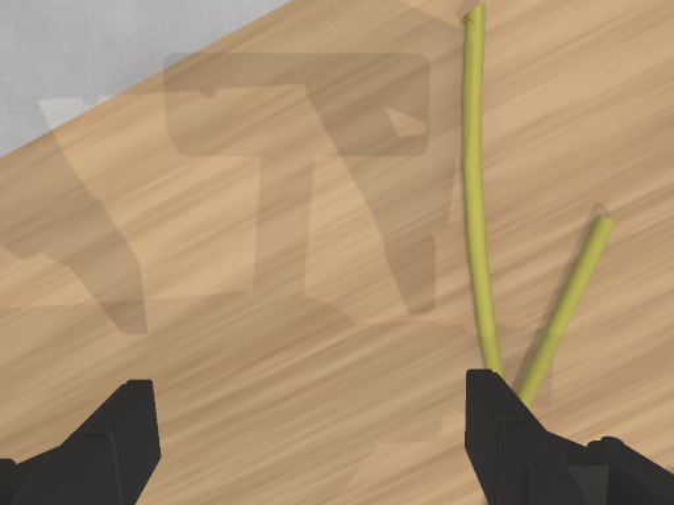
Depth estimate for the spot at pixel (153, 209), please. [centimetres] I'd say 17.9 cm.
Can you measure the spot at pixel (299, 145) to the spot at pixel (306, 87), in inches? ~0.8 in
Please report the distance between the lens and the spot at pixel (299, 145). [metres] It's about 0.177 m away.
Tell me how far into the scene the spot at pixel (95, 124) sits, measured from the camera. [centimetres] 17.2 cm from the camera.
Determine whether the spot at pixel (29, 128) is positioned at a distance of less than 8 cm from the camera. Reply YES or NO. NO
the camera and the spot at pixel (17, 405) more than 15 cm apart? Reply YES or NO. YES
